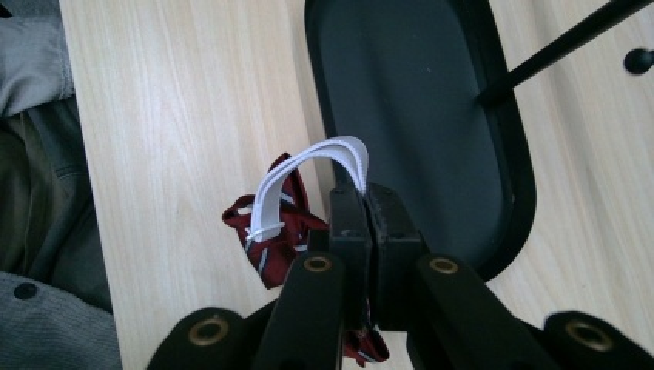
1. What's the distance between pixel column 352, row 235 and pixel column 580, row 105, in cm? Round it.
33 cm.
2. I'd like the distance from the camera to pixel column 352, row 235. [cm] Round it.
8 cm.
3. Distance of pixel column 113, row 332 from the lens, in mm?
359 mm.
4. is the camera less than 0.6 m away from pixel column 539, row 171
Yes.
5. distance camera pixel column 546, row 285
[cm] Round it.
29 cm.
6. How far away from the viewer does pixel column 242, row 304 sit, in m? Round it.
0.27 m.
